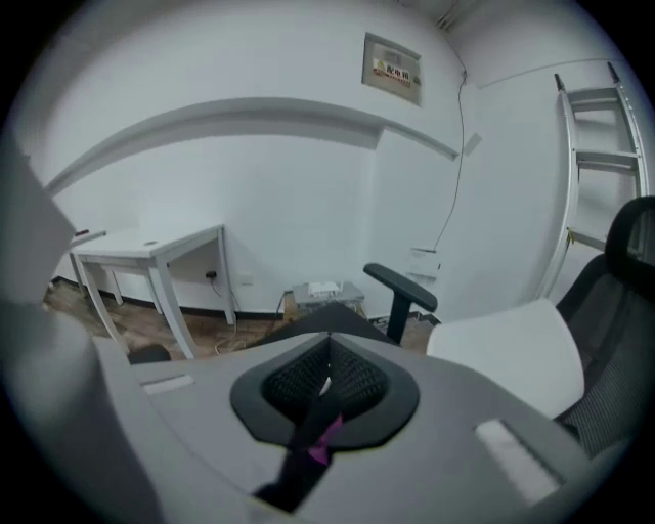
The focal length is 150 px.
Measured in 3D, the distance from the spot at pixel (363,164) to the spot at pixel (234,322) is 145 centimeters.
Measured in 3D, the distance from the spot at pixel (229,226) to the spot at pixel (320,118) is 88 centimeters.
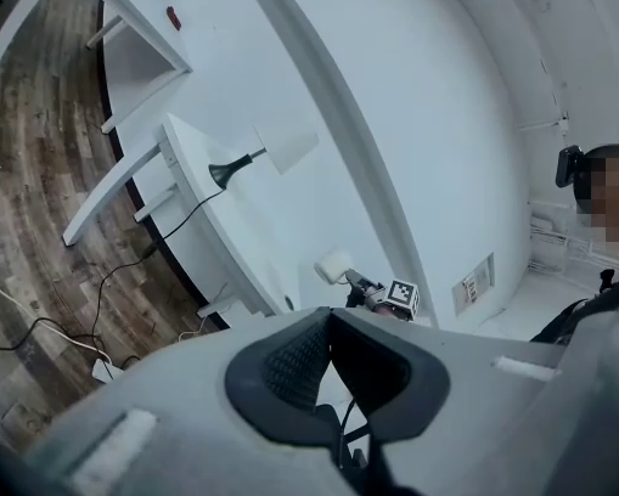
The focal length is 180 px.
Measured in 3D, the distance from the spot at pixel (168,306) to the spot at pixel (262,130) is 105 centimeters.
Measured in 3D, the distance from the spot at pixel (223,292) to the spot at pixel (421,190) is 136 centimeters.
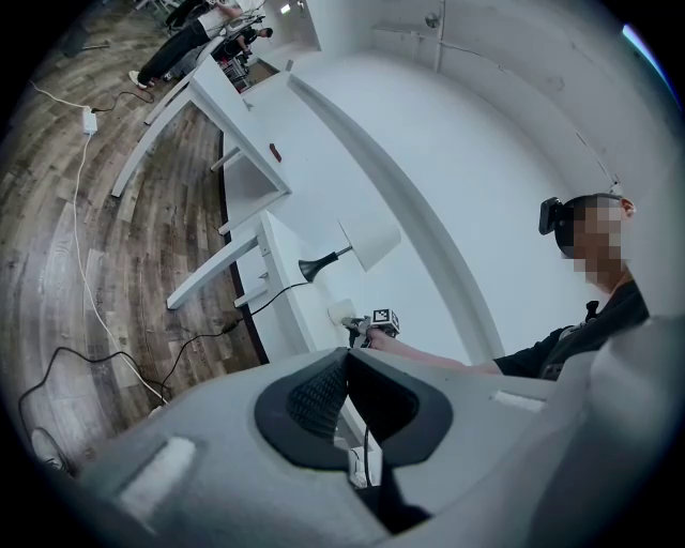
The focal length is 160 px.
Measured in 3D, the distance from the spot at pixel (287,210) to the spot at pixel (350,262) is 64 centimeters.
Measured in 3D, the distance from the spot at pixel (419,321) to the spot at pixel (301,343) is 74 centimeters.
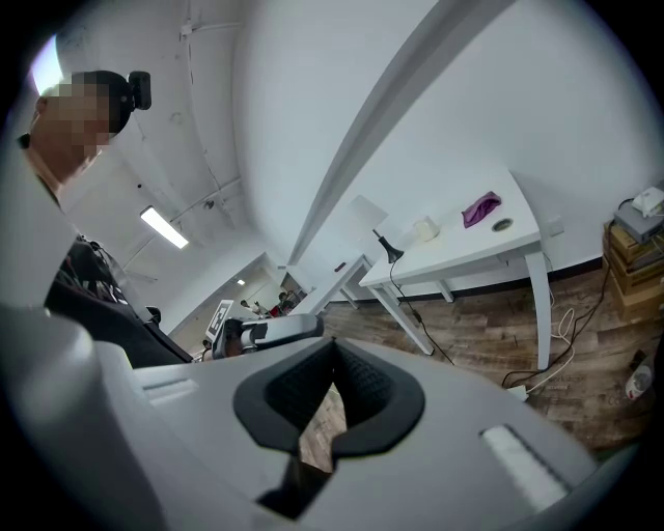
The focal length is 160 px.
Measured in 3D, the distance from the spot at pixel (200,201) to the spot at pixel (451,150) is 315 centimeters.
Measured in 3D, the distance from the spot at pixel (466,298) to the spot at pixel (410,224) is 74 centimeters.
